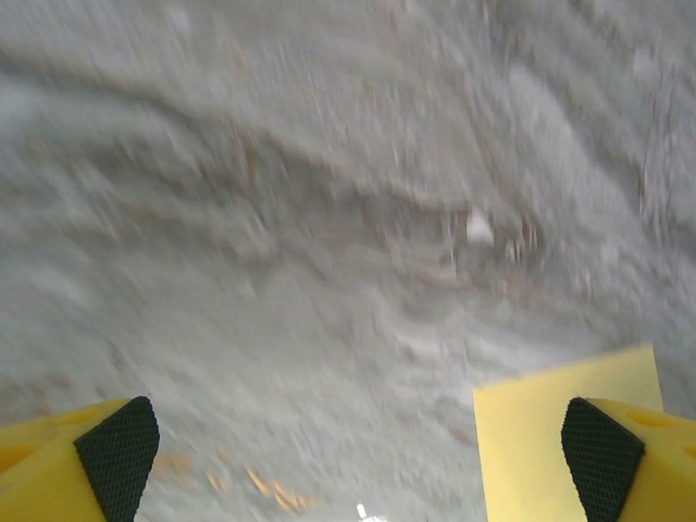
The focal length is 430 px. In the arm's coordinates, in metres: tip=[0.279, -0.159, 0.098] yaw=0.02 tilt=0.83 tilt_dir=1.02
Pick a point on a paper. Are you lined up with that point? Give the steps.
Paper: pixel (520, 412)
Where the gripper would land if lowered straight down: (245, 394)
Offset right in the picture ~ 0.158 m
Offset up in the picture ~ -0.016 m
Picture right, in the arm's axes = (cos(yaw), sin(yaw)) = (cos(0.02), sin(0.02)) = (1.000, 0.020)
Picture up, in the arm's axes = (-sin(yaw), cos(yaw)) = (-0.020, 1.000)
Move = offset right * picture right + offset up * picture up = 0.158 * (1.000, 0.020) + (-0.016) * (-0.020, 1.000) = (0.158, -0.013) m
New position = tip + move = (0.279, -0.159) + (0.158, -0.013) = (0.437, -0.172) m
Distance to move = sqrt(0.158**2 + (-0.013)**2) = 0.159 m
Lined up (within 0.02 m)? 0.159 >= 0.02, so no
